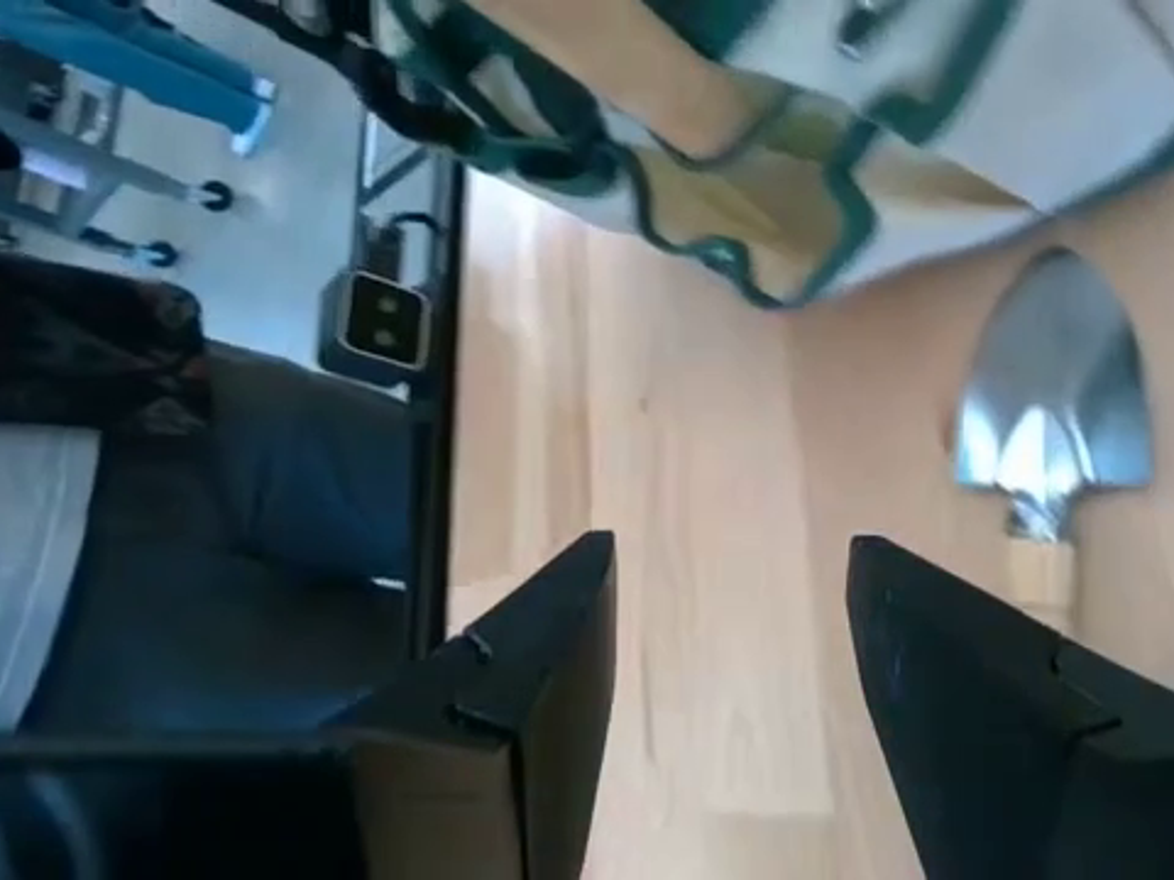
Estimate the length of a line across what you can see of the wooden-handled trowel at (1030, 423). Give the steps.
Physical size ~ 5.0 cm
Endpoints: (967, 392), (1145, 482)
Size in the image = sqrt((1145 - 967)**2 + (482 - 392)**2) = 199 px
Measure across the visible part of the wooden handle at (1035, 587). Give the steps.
Physical size ~ 1.5 cm
Endpoints: (1011, 587), (1074, 587)
Size in the image = 1074 - 1011 = 63 px
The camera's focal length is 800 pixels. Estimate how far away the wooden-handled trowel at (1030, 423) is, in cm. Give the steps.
Distance = focal length * physical size / size in the image = 800 * 5.0 / 199 = 20.1 cm
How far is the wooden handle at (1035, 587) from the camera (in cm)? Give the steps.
Distance = focal length * physical size / size in the image = 800 * 1.5 / 63 = 19.0 cm
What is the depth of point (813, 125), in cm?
15.8
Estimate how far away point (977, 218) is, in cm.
19.0
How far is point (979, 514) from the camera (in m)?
0.216
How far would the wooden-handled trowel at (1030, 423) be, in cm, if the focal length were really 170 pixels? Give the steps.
Distance = focal length * physical size / size in the image = 170 * 5.0 / 199 = 4.3 cm
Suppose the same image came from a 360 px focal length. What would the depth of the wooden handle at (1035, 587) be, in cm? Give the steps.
Distance = focal length * physical size / size in the image = 360 * 1.5 / 63 = 8.6 cm
